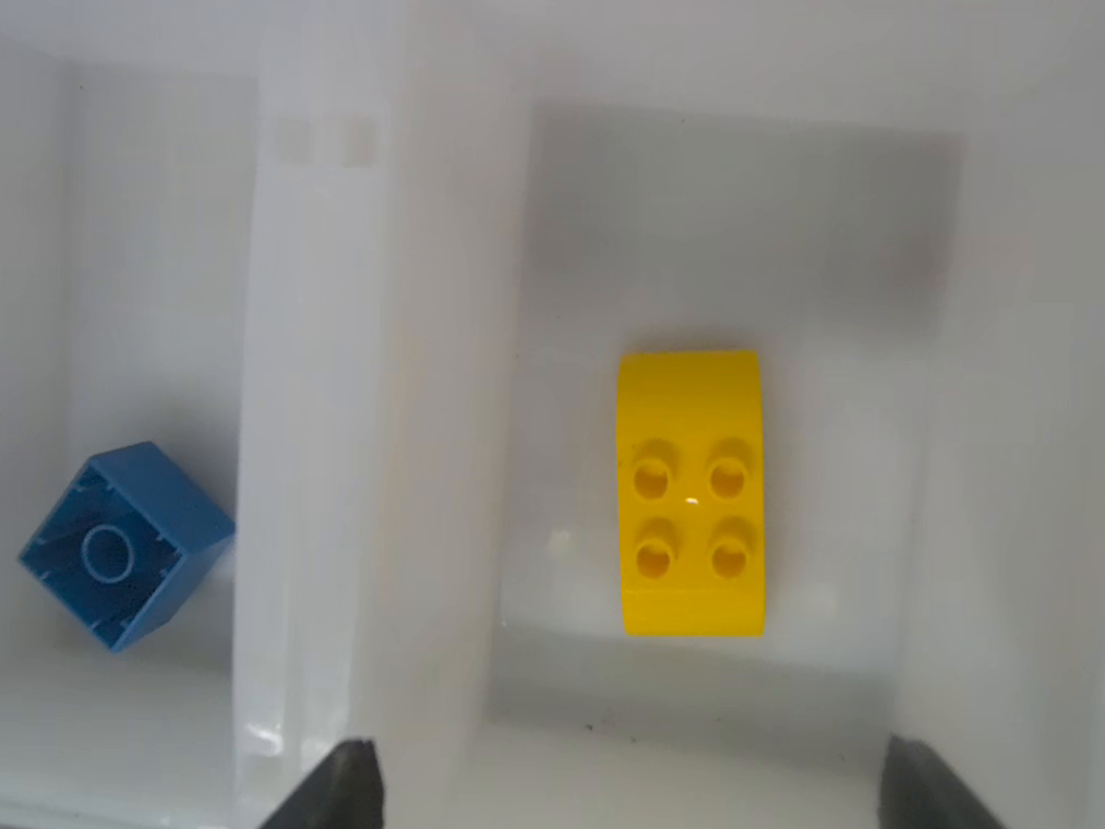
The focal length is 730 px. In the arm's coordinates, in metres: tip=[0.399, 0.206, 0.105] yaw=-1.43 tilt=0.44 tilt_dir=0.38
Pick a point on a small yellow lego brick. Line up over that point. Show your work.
Small yellow lego brick: at (688, 416)
Spot straight below the gripper: (662, 597)
Offset right in the picture ≈ 0.006 m
Offset up in the picture ≈ 0.037 m
Picture right, in the arm's axes = (cos(yaw), sin(yaw)) = (cos(-1.43), sin(-1.43)) = (0.140, -0.990)
Picture up, in the arm's axes = (-sin(yaw), cos(yaw)) = (0.990, 0.140)
Move = offset right × picture right + offset up × picture up = 0.006 × (0.140, -0.990) + 0.037 × (0.990, 0.140) = (0.037, -0.001) m
Goal = tip + move = (0.399, 0.206) + (0.037, -0.001) = (0.436, 0.205) m
Length of the move = √(0.037² + (-0.001)²) = 0.037 m
Lined up already (within 0.02 m)? 0.037 ≥ 0.02, so no
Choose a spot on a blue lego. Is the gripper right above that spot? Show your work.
Blue lego: at (121, 552)
Spot straight below the gripper: (662, 597)
Offset right in the picture ≈ -0.127 m
Offset up in the picture ≈ 0.007 m
Picture right, in the arm's axes = (cos(yaw), sin(yaw)) = (cos(-1.43), sin(-1.43)) = (0.140, -0.990)
Picture up, in the arm's axes = (-sin(yaw), cos(yaw)) = (0.990, 0.140)
Move = offset right × picture right + offset up × picture up = -0.127 × (0.140, -0.990) + 0.007 × (0.990, 0.140) = (-0.011, 0.127) m
Goal = tip + move = (0.399, 0.206) + (-0.011, 0.127) = (0.388, 0.333) m
Length of the move = √((-0.011)² + 0.127²) = 0.127 m
Lined up (within 0.02 m)? 0.127 ≥ 0.02, so no
